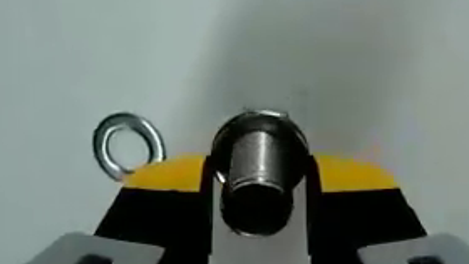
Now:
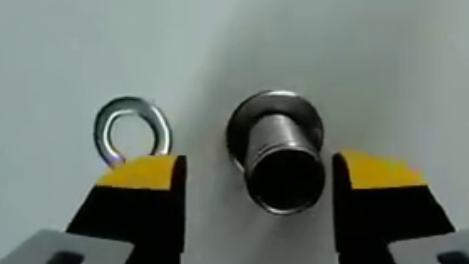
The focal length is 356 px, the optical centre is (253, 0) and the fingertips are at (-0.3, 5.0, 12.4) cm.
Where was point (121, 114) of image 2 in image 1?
[116, 129]
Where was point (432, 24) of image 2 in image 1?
[416, 19]
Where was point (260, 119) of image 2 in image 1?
[243, 137]
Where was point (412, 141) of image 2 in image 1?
[396, 137]
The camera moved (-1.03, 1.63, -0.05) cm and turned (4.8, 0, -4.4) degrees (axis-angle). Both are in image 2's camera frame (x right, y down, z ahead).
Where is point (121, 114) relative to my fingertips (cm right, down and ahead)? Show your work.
Same point in image 1: (116, 129)
Lens distortion: too large to triangulate
Estimated depth ≈ 14.5 cm
Right of the camera ≈ -5.9 cm
Down from the camera ≈ 5.1 cm
From the fingertips = (right, down, depth) - fingertips = (-5.9, 5.1, 14.5) - (-0.3, 5.0, 12.4) = (-5.6, 0.1, 2.1) cm
If I closed now, would that point be between the fingertips? no
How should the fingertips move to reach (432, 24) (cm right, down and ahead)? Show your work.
Same point in image 1: (416, 19)
Lens distortion: significant, but it mostly cancels in the depth
Corrected for the turn = (416, 19) rotated by (-4.8, 0, 4.4) degrees = (414, 62)
Shift in y = 62 - 24 = 38 px
Pixels from centre = 62 - 0 = 62 px
Depth = (focal length × move down - pixels from centre × move ahead) / shift = (356 × 1.63 - 62 × (-0.05)) / 38 = (580.28 - (-3.1)) / 38 = 583.38 / 38 = 15.4 cm
Right of the camera ≈ 8.6 cm
Down from the camera ≈ 1.1 cm
From the fingertips = (right, down, depth) - fingertips = (8.6, 1.1, 15.4) - (-0.3, 5.0, 12.4) = (8.9, -3.9, 3.0) cm
If I closed now, would that point be between the fingertips? no
